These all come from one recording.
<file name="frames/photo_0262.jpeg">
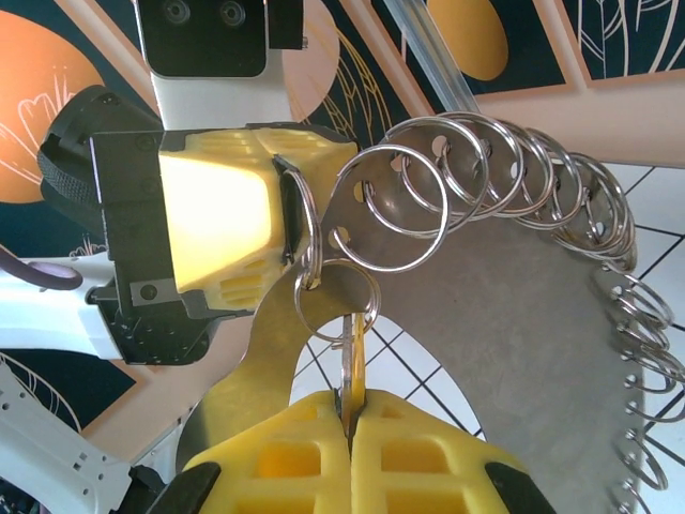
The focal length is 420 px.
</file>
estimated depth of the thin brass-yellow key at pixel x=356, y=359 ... 0.087 m.
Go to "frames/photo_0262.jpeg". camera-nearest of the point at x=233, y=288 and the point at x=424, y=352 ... The point at x=233, y=288.
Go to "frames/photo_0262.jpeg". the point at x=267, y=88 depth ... 0.161 m.
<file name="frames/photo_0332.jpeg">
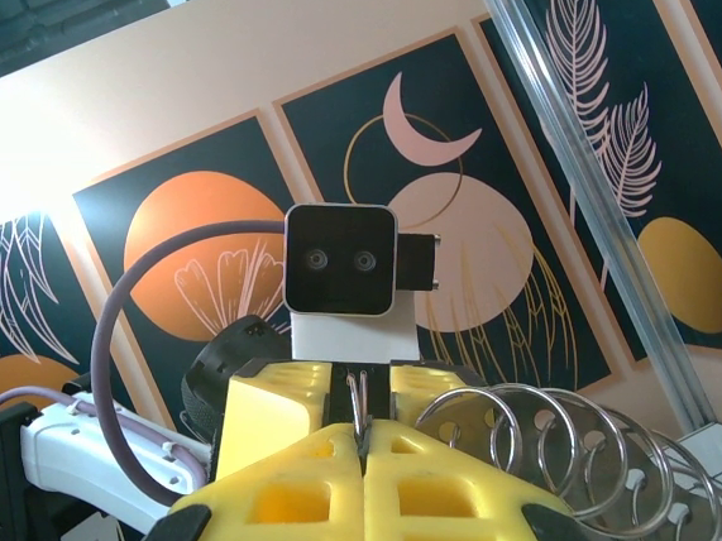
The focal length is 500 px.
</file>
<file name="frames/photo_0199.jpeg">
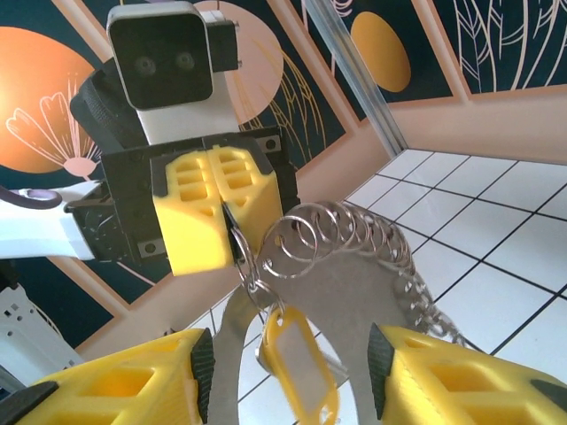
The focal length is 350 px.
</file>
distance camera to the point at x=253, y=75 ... 0.767 m.
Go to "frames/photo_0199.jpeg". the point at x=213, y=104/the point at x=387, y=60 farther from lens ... The point at x=387, y=60.
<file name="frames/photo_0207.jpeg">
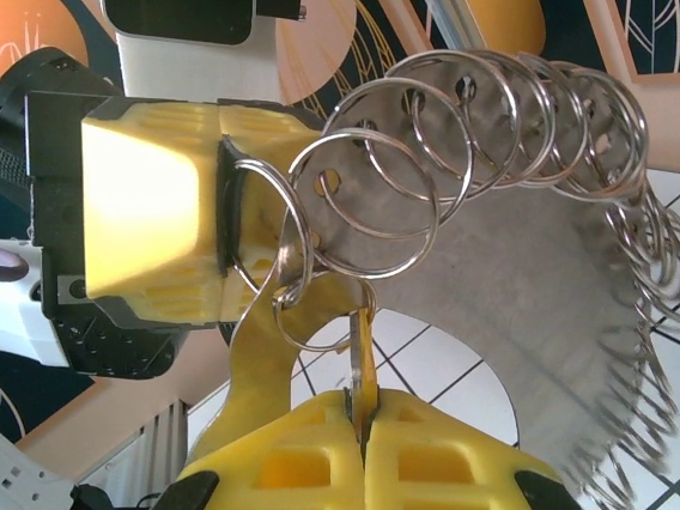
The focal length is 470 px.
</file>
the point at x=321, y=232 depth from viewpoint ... 0.092 m.
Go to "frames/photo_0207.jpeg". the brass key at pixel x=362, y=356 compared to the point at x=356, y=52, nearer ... The brass key at pixel x=362, y=356.
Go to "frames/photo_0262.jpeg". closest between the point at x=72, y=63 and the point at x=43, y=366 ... The point at x=72, y=63.
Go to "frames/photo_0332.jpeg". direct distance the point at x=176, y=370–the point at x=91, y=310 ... 0.157 m.
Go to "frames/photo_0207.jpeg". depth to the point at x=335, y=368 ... 0.621 m.
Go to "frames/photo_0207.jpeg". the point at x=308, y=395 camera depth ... 0.608 m.
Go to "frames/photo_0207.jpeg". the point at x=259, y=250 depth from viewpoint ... 0.083 m.
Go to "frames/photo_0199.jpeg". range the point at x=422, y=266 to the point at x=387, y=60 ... 0.447 m.
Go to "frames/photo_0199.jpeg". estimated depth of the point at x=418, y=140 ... 0.823 m.
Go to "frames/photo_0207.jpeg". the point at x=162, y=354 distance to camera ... 0.246 m.
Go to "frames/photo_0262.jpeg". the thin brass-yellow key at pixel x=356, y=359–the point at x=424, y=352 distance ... 0.473 m.
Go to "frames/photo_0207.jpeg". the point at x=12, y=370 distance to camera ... 0.706 m.
